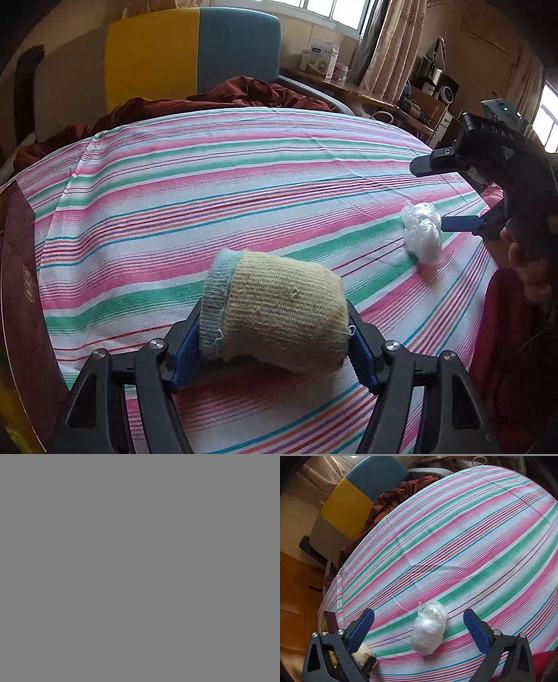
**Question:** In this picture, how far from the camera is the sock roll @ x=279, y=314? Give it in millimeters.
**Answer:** About 80mm.

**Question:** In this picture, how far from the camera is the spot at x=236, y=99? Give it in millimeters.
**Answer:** About 404mm.

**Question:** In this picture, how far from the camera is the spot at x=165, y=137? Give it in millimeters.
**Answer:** About 243mm.

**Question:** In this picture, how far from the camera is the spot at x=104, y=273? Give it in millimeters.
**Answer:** About 114mm.

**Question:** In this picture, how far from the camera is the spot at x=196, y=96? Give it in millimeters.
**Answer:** About 438mm.

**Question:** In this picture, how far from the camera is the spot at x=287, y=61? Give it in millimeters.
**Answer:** About 939mm.

